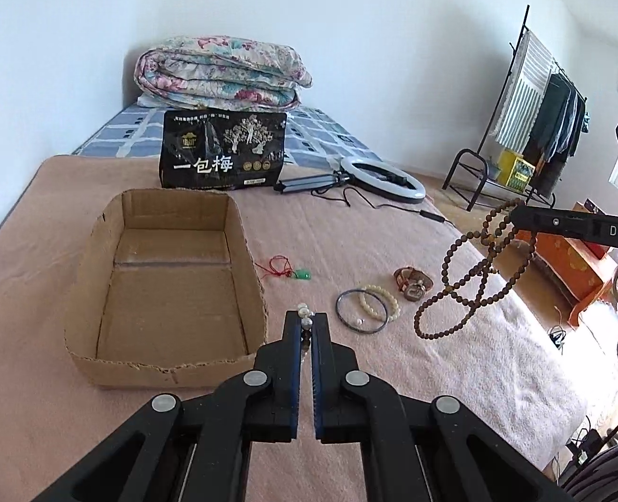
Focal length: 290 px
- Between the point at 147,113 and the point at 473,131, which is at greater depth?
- The point at 473,131 sits farther back.
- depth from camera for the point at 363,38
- Close to 141.0 cm.
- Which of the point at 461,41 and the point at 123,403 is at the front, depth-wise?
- It looks like the point at 123,403 is nearer.
